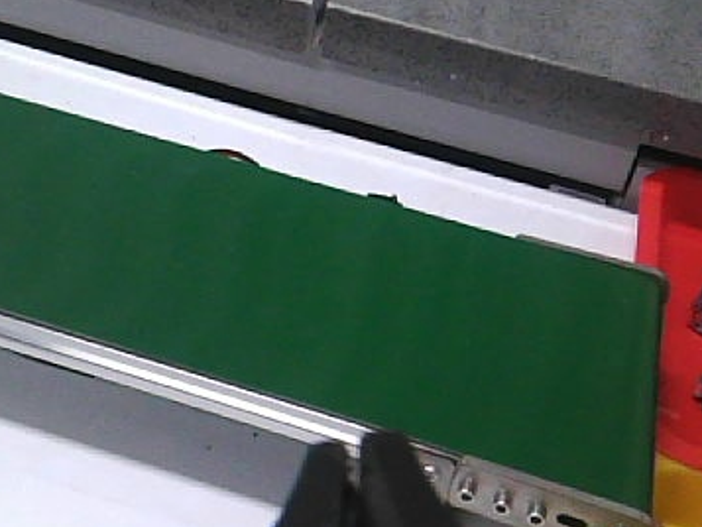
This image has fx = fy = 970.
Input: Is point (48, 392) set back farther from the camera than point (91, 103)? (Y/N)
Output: N
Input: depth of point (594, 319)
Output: About 457 mm
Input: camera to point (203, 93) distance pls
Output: About 708 mm
